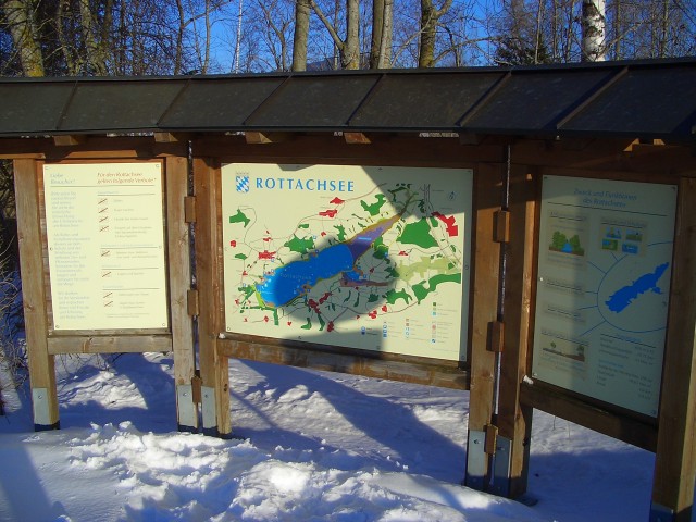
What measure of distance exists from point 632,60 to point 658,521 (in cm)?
244

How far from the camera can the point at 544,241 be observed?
13.5 feet

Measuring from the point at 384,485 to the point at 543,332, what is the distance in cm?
136

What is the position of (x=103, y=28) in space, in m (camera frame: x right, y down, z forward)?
(-3.98, -3.79, 11.15)

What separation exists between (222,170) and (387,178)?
4.27 ft

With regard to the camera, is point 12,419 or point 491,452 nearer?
point 491,452

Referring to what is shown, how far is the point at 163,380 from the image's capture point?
759 cm

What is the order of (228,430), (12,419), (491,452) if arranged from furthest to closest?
(12,419), (228,430), (491,452)

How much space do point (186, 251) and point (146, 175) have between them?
646 millimetres

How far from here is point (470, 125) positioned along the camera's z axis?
377 centimetres

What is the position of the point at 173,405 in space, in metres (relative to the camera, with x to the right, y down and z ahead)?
(-1.76, 1.45, 6.87)

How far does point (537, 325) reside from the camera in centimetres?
423

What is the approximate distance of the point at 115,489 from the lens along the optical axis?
4039 mm

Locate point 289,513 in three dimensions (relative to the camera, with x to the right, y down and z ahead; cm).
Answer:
(-33, 141, 382)

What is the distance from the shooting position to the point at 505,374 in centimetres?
439

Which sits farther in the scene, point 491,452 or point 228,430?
point 228,430

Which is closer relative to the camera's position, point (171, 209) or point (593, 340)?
point (593, 340)

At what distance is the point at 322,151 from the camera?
4664 mm

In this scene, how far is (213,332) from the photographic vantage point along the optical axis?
17.2ft

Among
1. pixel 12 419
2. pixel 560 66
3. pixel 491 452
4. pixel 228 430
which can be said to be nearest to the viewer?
pixel 560 66

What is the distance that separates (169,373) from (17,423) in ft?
5.83

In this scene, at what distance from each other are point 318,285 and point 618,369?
2078 millimetres

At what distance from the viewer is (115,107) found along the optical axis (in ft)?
16.0
